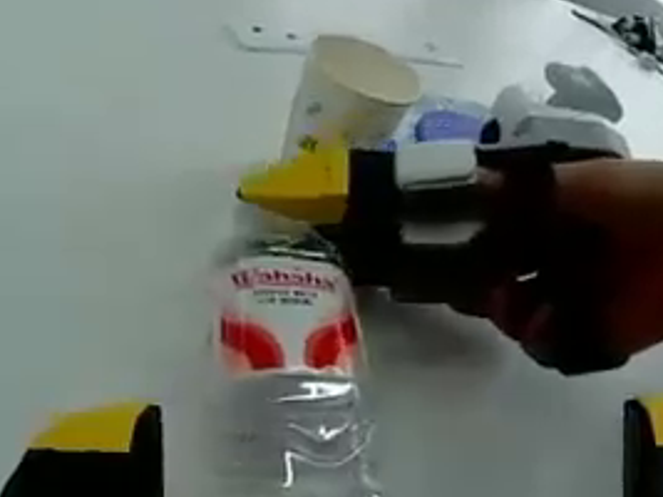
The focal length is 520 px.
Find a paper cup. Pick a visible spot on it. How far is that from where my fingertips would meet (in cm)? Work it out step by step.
Where the fingertips would meet: at (383, 380), depth: about 12.4 cm
Paper cup: at (358, 90), depth: about 26.2 cm
Forward = object depth - fingertip depth = 26.2 - 12.4 = 13.8 cm
Right of the fingertips: about -1.5 cm
Down from the fingertips: about -9.5 cm
Distance = sqrt(forward^2 + right^2 + down^2) = sqrt(13.8^2 + (-1.5)^2 + (-9.5)^2) = 16.8 cm
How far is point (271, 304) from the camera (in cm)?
16.3
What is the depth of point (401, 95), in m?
0.27
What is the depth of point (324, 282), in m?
0.18
